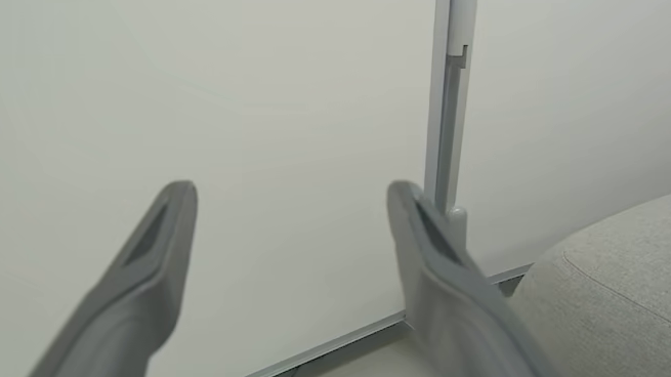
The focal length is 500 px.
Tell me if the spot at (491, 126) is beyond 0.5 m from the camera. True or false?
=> True
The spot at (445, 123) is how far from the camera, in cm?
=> 76 cm
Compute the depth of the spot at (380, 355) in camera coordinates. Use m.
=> 0.87 m
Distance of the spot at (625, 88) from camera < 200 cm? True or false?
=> True
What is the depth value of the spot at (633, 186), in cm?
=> 111 cm
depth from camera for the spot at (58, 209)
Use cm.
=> 50 cm
